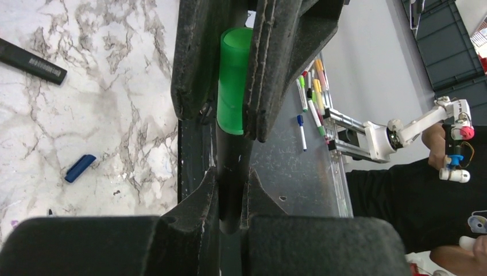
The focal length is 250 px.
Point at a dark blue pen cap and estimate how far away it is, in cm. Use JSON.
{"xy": [87, 159], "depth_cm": 32.3}
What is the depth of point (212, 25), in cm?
7.1
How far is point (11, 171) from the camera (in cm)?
27.9
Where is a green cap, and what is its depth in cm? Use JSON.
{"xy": [235, 40], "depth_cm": 7.5}
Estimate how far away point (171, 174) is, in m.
0.410
